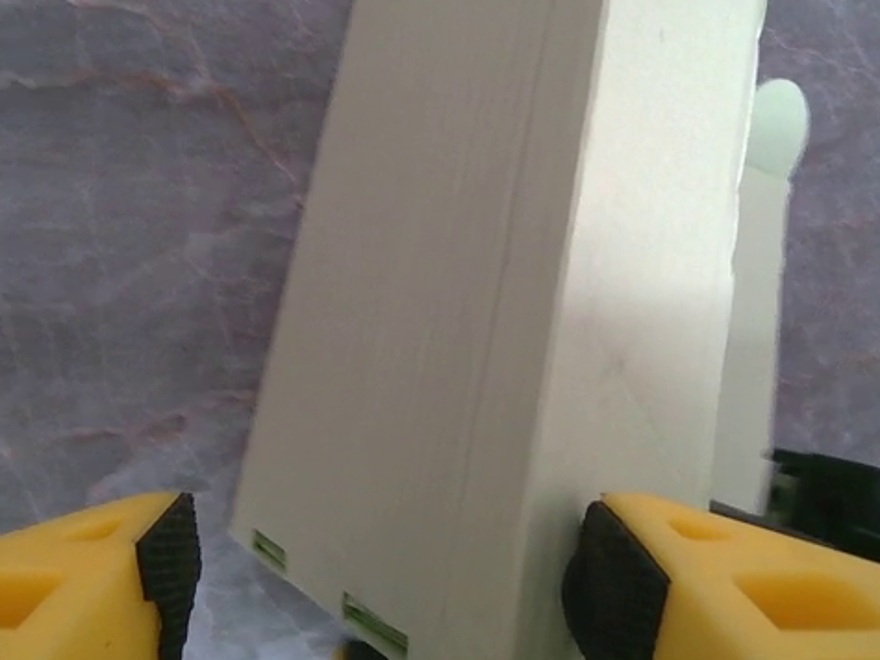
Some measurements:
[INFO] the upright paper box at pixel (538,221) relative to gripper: 0.8 in right, 1.3 in up, 0.9 in forward
